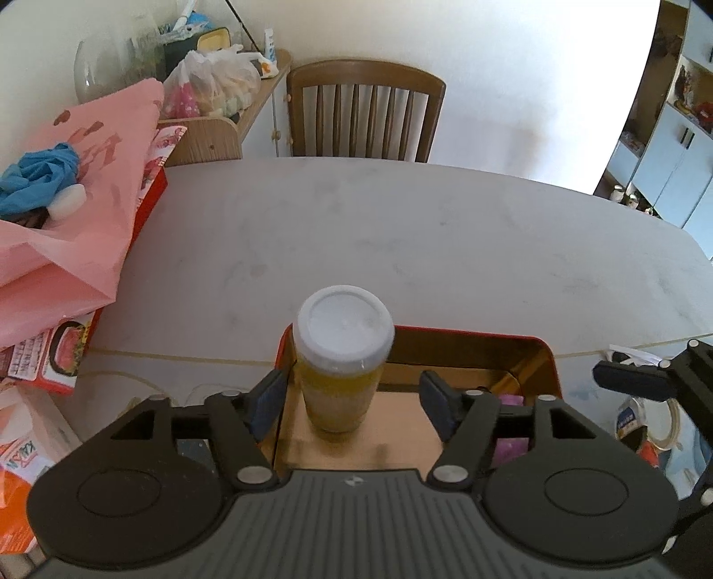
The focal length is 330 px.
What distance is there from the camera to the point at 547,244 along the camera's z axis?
0.361m

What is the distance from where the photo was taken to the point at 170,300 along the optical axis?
0.282m

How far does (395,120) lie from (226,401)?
3.306ft

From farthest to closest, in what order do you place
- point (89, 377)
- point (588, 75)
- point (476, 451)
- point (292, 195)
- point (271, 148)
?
point (588, 75) → point (271, 148) → point (292, 195) → point (89, 377) → point (476, 451)

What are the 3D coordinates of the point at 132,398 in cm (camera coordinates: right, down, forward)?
(-17.9, 8.3, 22.0)

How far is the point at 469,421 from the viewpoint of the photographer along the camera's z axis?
82 mm

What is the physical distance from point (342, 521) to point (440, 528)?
1.6 centimetres

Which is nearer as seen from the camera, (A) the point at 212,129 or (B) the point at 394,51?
(A) the point at 212,129

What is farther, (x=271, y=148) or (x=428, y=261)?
(x=271, y=148)

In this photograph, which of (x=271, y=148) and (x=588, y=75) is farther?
(x=588, y=75)

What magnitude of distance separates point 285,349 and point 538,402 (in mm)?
146

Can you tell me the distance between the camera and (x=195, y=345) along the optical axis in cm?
25.6

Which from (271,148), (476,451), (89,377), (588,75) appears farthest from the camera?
(588,75)

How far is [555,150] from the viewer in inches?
40.45

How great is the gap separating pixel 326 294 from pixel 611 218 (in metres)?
0.534

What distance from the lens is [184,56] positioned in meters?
0.478

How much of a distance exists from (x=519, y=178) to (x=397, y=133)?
1.964 ft

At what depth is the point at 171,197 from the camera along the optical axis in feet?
1.243

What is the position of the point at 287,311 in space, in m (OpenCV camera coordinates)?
(-0.056, 0.013, 0.283)

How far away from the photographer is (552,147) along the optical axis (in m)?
1.020

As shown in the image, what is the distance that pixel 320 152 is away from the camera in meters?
0.987

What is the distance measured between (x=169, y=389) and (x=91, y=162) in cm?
21.5

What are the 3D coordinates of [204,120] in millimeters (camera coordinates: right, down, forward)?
(-208, -247, 389)
